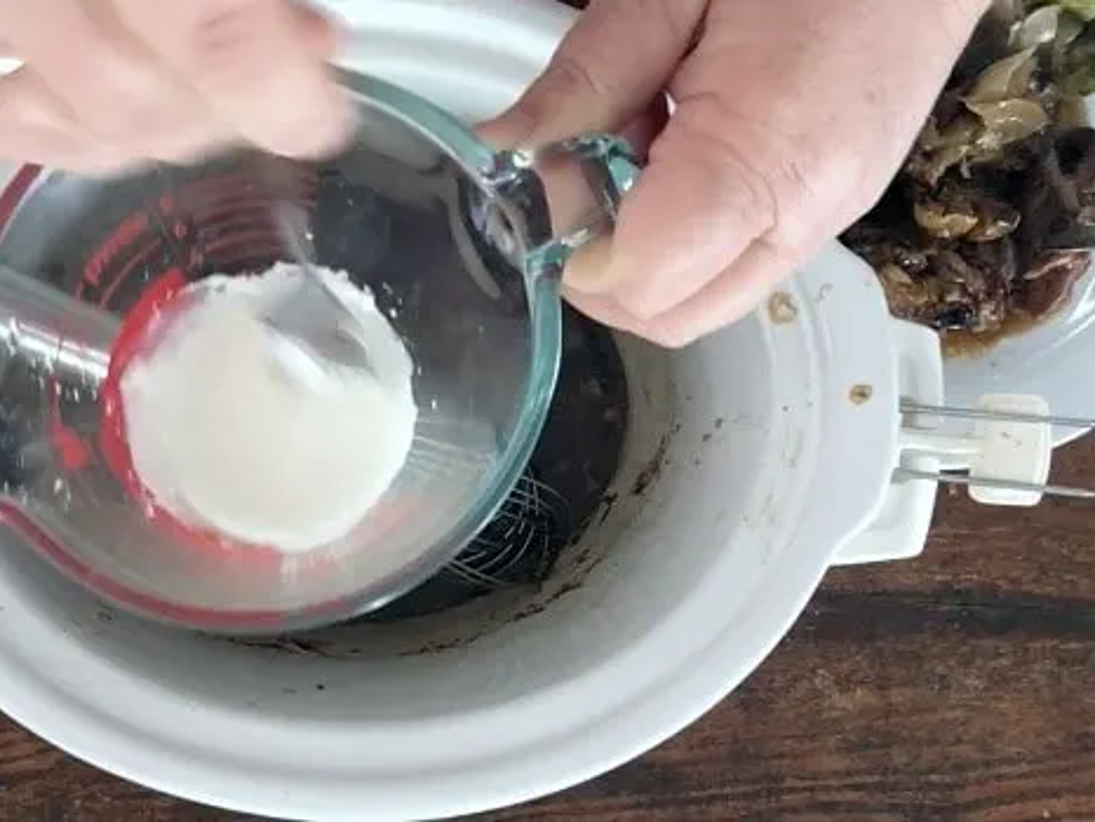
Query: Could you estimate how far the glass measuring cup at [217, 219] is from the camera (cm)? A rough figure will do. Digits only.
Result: 62
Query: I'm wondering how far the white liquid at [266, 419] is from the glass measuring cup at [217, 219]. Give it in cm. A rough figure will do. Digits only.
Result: 6
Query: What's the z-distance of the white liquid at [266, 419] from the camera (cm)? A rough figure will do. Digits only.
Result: 59
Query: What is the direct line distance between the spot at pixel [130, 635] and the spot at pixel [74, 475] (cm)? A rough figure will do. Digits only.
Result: 4
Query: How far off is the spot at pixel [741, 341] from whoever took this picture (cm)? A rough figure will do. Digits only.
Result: 62
